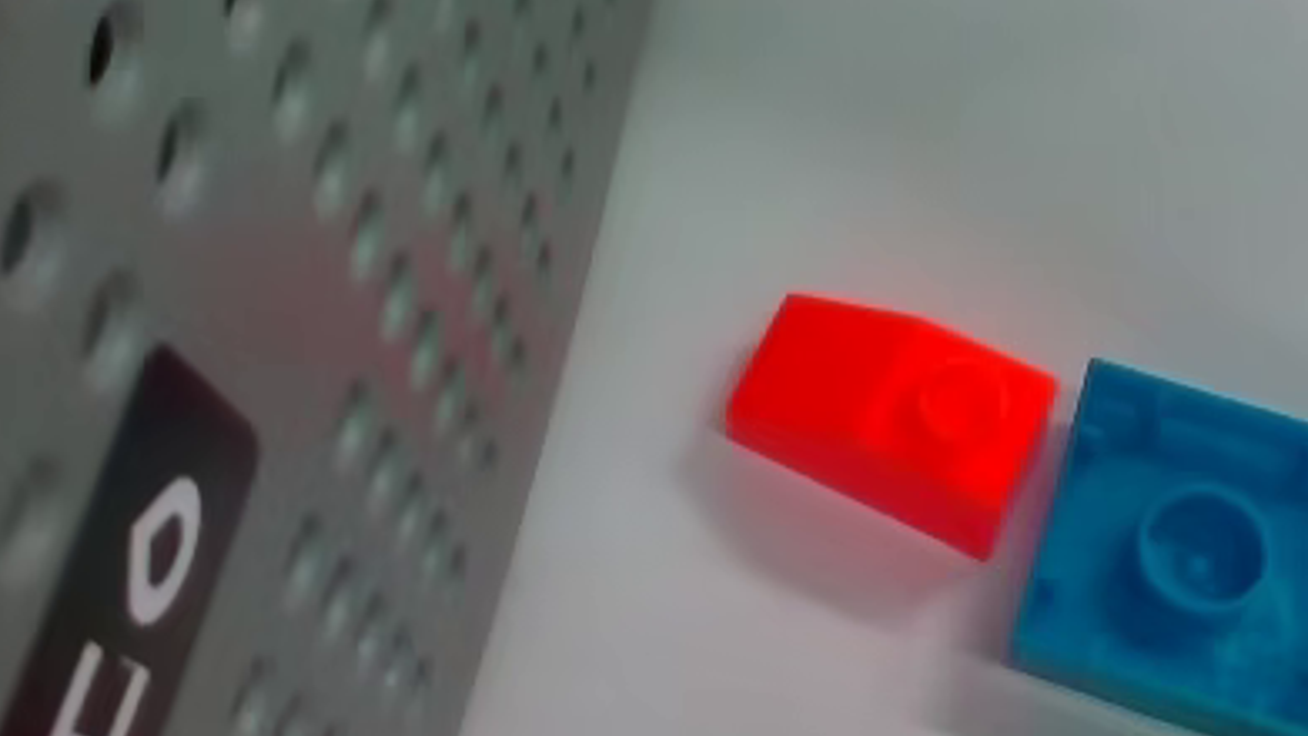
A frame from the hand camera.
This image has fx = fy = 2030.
which way does the blue square brick @ column 1209, row 536 move in the image to get to the red block @ column 904, row 416, up or down?
1. up 2. down
=> 1
quick one: does the blue square brick @ column 1209, row 536 move right or left to get to the red block @ column 904, row 416?
1. left 2. right
=> 1
Would the red block @ column 904, row 416 be too wide for fingers opened to 1.5 inches?
1. No 2. Yes
=> 1
